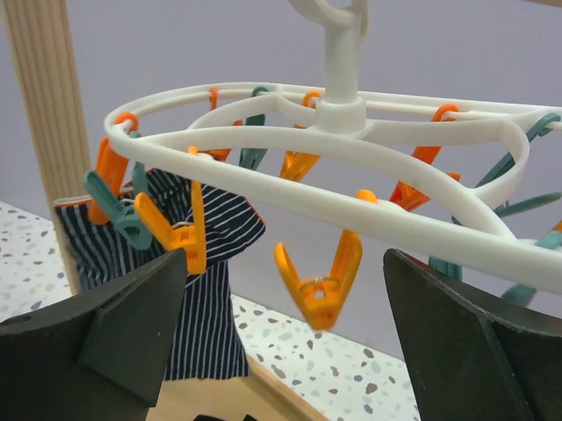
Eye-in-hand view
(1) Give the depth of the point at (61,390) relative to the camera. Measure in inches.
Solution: 2.7 inches
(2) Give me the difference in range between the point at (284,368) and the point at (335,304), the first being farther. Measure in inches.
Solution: 17.1 inches
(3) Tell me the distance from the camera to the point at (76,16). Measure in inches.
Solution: 19.9 inches
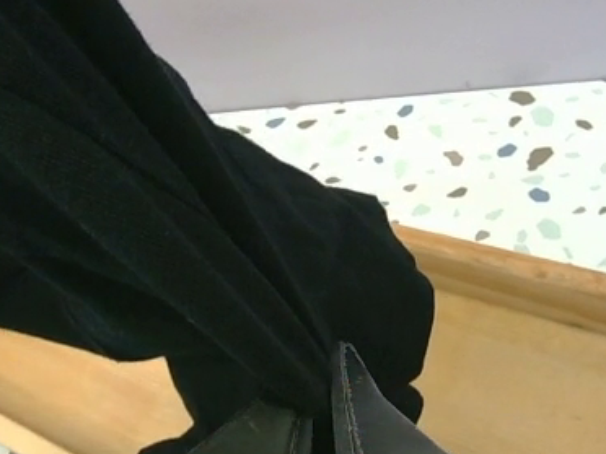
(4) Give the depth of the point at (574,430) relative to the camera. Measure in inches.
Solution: 14.1 inches
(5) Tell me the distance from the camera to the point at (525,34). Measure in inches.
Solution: 19.7 inches
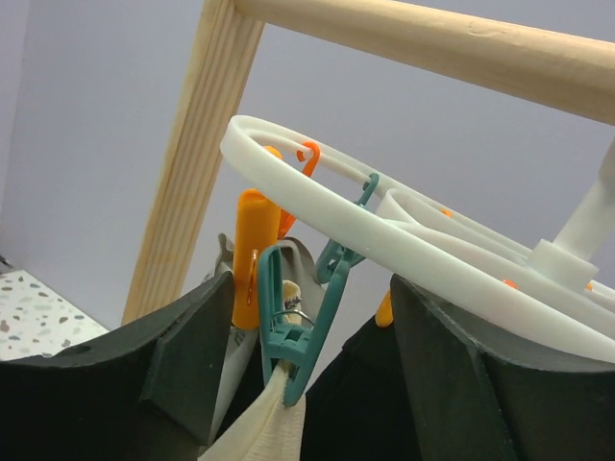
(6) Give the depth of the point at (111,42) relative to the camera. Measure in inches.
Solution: 22.8 inches
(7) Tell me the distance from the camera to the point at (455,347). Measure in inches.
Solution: 3.2 inches
